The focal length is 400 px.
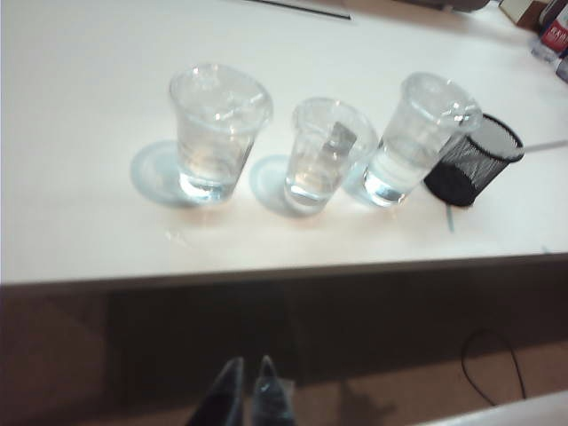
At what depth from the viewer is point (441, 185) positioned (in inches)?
22.27

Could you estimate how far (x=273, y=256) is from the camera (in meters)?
0.434

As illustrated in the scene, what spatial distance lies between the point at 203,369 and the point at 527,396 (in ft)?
3.369

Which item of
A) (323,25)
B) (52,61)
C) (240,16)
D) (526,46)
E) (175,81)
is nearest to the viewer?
(175,81)

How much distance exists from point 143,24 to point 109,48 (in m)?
0.085

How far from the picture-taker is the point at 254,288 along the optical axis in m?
1.233

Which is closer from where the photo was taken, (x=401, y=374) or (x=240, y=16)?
(x=240, y=16)

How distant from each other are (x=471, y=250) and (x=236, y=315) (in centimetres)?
78.9

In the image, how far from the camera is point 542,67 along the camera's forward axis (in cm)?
100.3

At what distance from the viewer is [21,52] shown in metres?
0.505

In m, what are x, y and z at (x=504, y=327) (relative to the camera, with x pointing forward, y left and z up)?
(1.435, -0.754, -0.400)

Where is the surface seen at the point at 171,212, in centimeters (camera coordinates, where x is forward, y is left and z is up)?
(43.0, 12.8, 0.2)

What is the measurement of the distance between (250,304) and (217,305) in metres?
0.097

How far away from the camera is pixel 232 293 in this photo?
3.953 ft

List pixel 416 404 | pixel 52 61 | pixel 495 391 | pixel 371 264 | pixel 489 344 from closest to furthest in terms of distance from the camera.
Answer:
pixel 371 264 < pixel 52 61 < pixel 416 404 < pixel 495 391 < pixel 489 344

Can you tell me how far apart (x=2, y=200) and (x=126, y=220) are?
11.2cm

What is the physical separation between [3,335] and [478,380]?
133.6 centimetres

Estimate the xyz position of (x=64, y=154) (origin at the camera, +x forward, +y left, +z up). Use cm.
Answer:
(43.3, 24.3, 6.3)

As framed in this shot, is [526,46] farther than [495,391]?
No

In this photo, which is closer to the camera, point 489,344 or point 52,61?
point 52,61

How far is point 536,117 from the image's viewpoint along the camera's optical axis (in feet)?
2.705

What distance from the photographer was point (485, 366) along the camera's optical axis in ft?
4.302

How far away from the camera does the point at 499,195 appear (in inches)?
24.49
